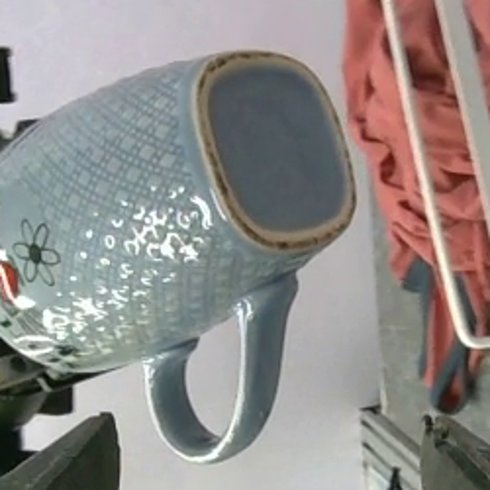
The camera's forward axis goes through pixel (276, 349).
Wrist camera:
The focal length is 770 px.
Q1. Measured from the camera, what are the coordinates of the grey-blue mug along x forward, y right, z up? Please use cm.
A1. 15.1, -2.3, 2.8

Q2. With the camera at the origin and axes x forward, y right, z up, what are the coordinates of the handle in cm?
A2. 17.2, -0.3, 0.8

